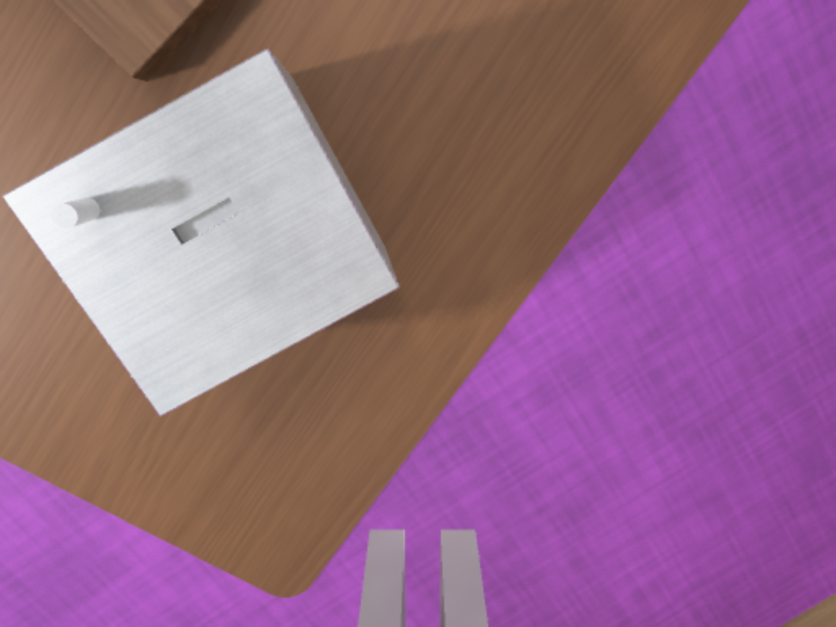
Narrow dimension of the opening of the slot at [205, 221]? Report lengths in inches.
0.2 inches
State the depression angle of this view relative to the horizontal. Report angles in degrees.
74 degrees
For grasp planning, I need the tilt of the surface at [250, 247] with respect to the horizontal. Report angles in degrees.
0 degrees
